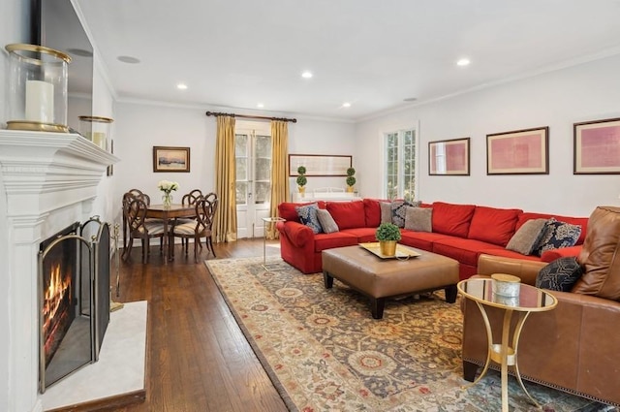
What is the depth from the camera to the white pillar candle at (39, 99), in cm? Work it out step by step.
Edge pixels: (40, 80), (40, 122)
Physical span across the line of sight ≈ 18.0 cm
Apparent span = 122 - 80 = 42 px
Focal length ≈ 350 px
Distance = focal length · physical span / apparent span = 350 · 18.0 / 42 = 150.0 cm
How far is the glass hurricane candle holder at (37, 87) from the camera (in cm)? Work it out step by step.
Edge pixels: (37, 45), (37, 131)
Physical span across the line of sight ≈ 37.4 cm
Apparent span = 131 - 45 = 86 px
Distance = focal length · physical span / apparent span = 350 · 37.4 / 86 = 152.2 cm
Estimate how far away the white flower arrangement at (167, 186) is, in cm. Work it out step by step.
Edge pixels: (158, 185), (178, 189)
Physical span across the line of sight ≈ 31.7 cm
Apparent span = √((178 - 158)² + (189 - 185)²) = 20 px
Distance = focal length · physical span / apparent span = 350 · 31.7 / 20 = 554.8 cm
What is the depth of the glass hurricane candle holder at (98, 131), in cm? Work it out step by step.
Edge pixels: (107, 117), (107, 151)
Physical span across the line of sight ≈ 26.4 cm
Apparent span = 151 - 117 = 34 px
Distance = focal length · physical span / apparent span = 350 · 26.4 / 34 = 271.8 cm
